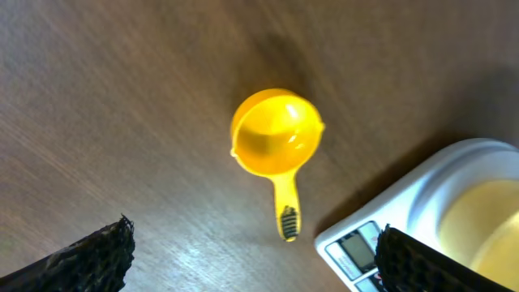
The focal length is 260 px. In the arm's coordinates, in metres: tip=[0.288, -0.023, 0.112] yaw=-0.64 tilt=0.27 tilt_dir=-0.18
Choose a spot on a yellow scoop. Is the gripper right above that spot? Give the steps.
Yellow scoop: pixel (276, 135)
Going straight down, the gripper lands at: (221, 136)
Error right in the picture ≈ 0.044 m
Error up in the picture ≈ -0.001 m
Picture right, in the arm's axes = (cos(yaw), sin(yaw)) = (cos(-0.64), sin(-0.64)) = (0.802, -0.597)
Picture up, in the arm's axes = (-sin(yaw), cos(yaw)) = (0.597, 0.802)
Move = error right * picture right + error up * picture up = 0.044 * (0.802, -0.597) + (-0.001) * (0.597, 0.802) = (0.035, -0.027) m
Target = tip + move = (0.288, -0.023) + (0.035, -0.027) = (0.323, -0.050) m
Distance to move = sqrt(0.035^2 + (-0.027)^2) = 0.044 m
Lined up (within 0.02 m)? 0.044 >= 0.02, so no
